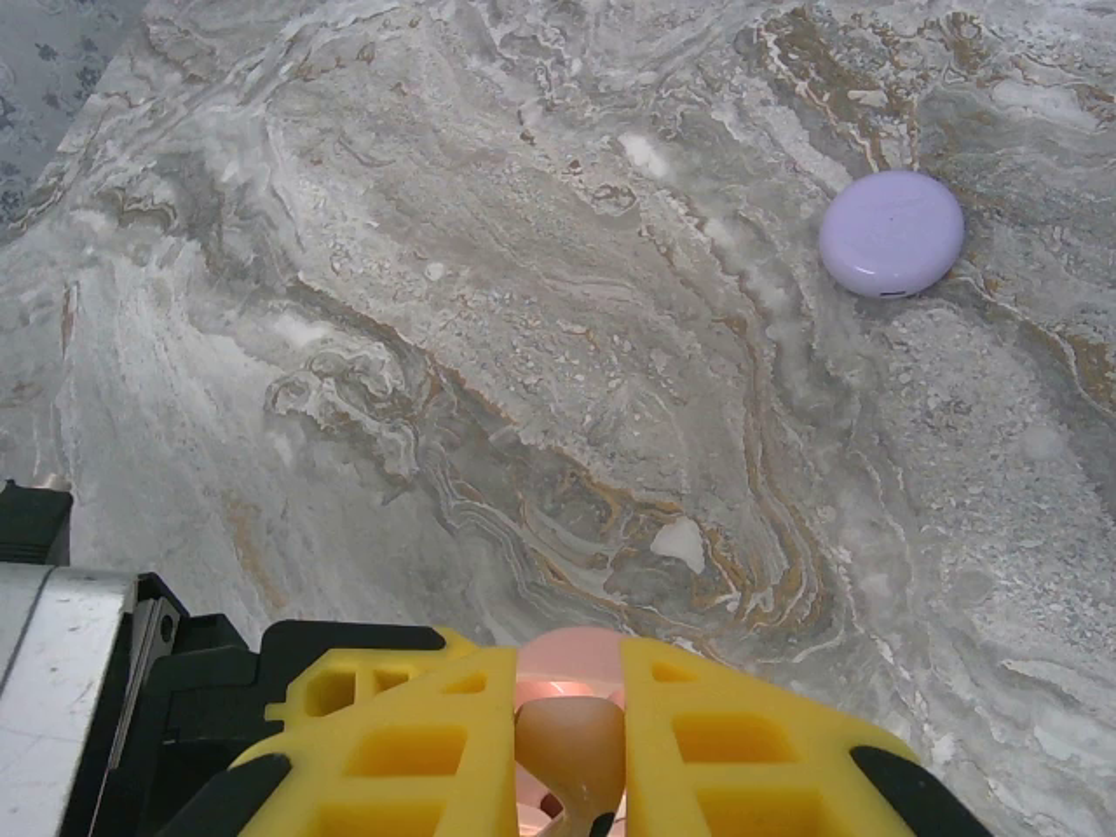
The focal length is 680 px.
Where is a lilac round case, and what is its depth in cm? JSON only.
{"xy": [893, 231], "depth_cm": 24.7}
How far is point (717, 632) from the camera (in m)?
0.246
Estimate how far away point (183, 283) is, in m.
0.398
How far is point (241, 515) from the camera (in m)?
0.334
